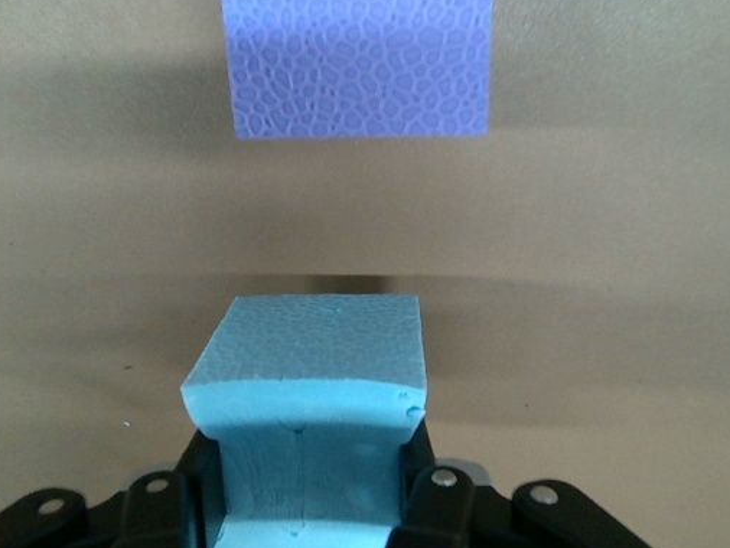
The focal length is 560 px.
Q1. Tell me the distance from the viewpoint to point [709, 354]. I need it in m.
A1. Roughly 0.203m.

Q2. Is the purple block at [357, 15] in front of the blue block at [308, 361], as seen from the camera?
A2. yes

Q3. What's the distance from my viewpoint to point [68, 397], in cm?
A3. Close to 23.9cm.

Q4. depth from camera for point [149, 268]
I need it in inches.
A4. About 8.3in.

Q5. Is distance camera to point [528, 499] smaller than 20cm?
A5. yes

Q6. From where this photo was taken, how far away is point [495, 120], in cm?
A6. I'd estimate 17.9cm.

